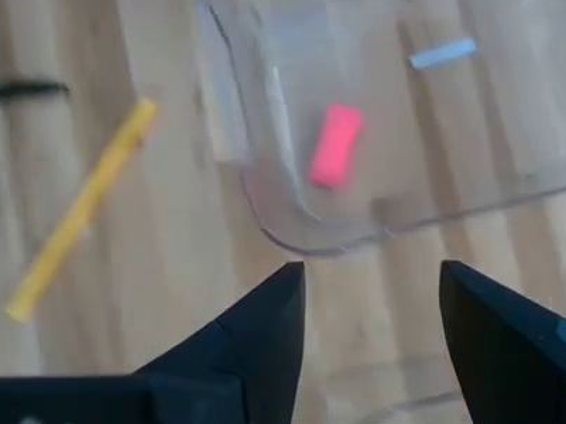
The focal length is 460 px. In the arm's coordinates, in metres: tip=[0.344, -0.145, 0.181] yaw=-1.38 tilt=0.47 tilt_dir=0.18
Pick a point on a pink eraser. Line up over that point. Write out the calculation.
Pink eraser: at (330, 166)
Where the gripper would land: (349, 264)
Offset right in the image ≈ -0.011 m
Offset up in the image ≈ 0.063 m
Image right, in the arm's axes = (cos(yaw), sin(yaw)) = (cos(-1.38), sin(-1.38)) = (0.190, -0.982)
Image up, in the arm's axes = (-sin(yaw), cos(yaw)) = (0.982, 0.190)
Move = offset right × image right + offset up × image up = -0.011 × (0.190, -0.982) + 0.063 × (0.982, 0.190) = (0.060, 0.023) m
Target = tip + move = (0.344, -0.145) + (0.060, 0.023) = (0.404, -0.122) m
Distance to move = √(0.060² + 0.023²) = 0.064 m
Lined up before moving (within 0.02 m)? 0.064 ≥ 0.02, so no
